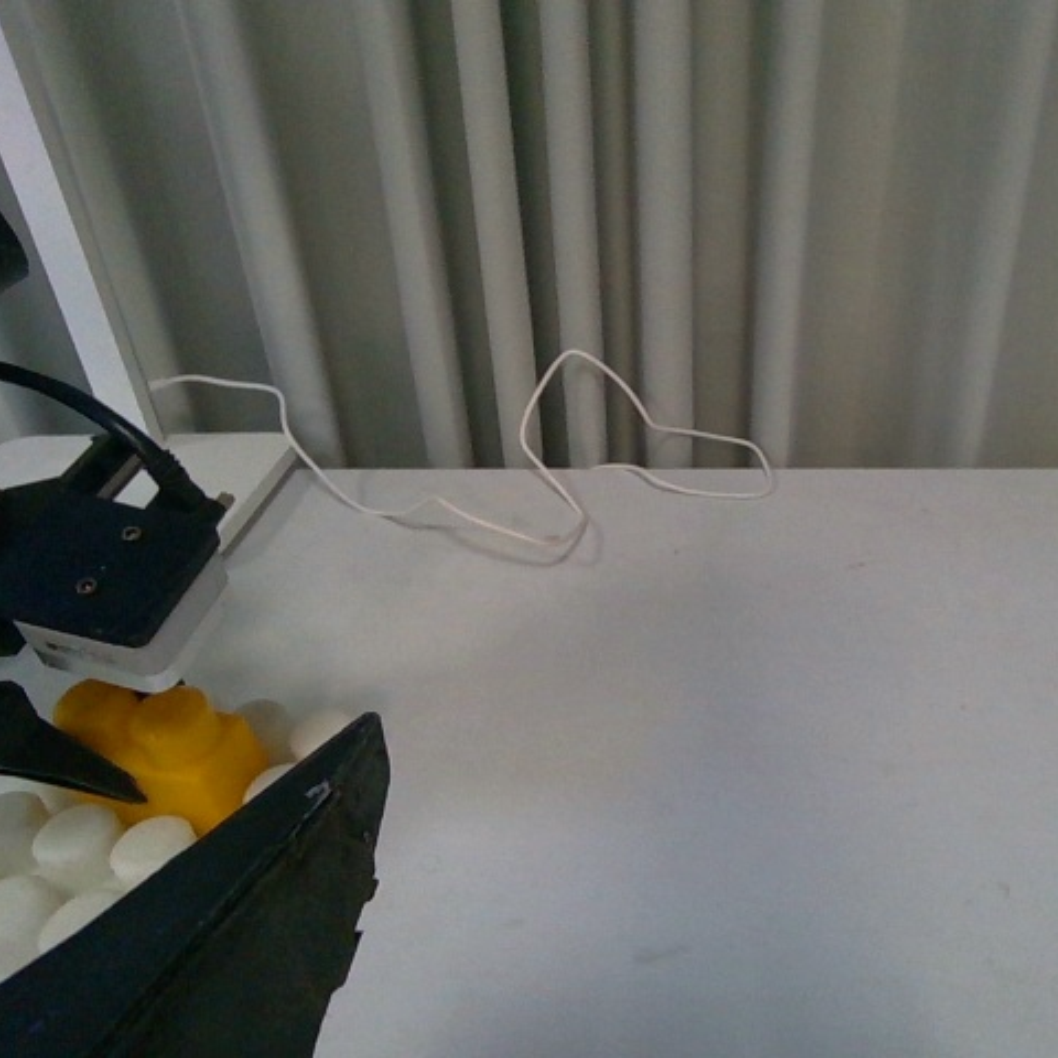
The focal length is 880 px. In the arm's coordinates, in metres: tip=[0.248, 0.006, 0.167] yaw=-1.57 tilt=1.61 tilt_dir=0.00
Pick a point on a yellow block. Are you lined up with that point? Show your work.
Yellow block: pixel (162, 752)
Spot straight below the gripper: below the image
Error right in the image: about -0.175 m
Error up in the image: about 0.143 m
Image right, in the arm's axes = (cos(yaw), sin(yaw)) = (cos(-1.57), sin(-1.57)) = (0.001, -1.000)
Image up, in the arm's axes = (-sin(yaw), cos(yaw)) = (1.000, 0.001)
Move = error right * image right + error up * image up = -0.175 * (0.001, -1.000) + 0.143 * (1.000, 0.001) = (0.143, 0.175) m
Goal = tip + move = (0.248, 0.006) + (0.143, 0.175) = (0.391, 0.181) m
Length of the move = sqrt(0.143^2 + 0.175^2) = 0.226 m
Lined up (within 0.02 m)? 0.226 >= 0.02, so no
